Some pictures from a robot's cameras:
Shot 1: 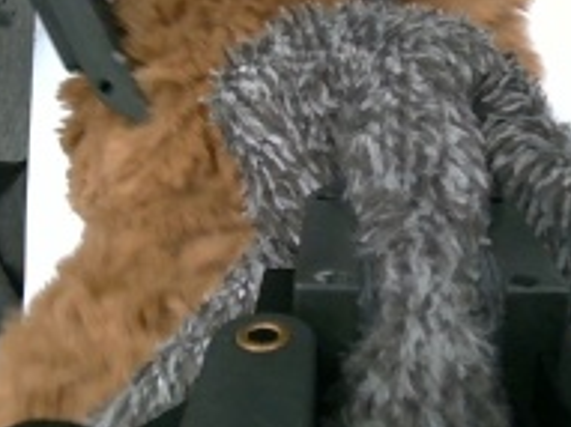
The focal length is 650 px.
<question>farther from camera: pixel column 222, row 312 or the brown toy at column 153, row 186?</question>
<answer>Farther: the brown toy at column 153, row 186</answer>
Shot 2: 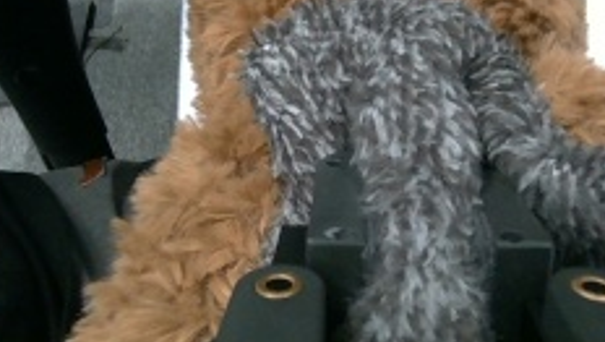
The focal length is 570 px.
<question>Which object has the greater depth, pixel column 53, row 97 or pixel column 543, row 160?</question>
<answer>It would be pixel column 53, row 97.</answer>
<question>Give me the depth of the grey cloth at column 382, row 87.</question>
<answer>Roughly 10.2cm from the viewpoint.</answer>
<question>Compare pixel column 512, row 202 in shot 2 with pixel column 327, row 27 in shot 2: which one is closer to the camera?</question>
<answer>Pixel column 512, row 202 in shot 2, it seems.</answer>
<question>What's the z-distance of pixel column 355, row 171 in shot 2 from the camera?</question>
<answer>Depth: 9.2cm.</answer>
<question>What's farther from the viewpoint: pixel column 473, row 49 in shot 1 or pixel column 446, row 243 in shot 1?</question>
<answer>Pixel column 473, row 49 in shot 1 sits farther back.</answer>
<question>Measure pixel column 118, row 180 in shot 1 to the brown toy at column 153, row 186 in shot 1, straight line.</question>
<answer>Straight line: 1.0cm.</answer>
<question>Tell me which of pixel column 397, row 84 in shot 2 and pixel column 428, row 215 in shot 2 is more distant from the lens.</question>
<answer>Pixel column 397, row 84 in shot 2 is deeper.</answer>
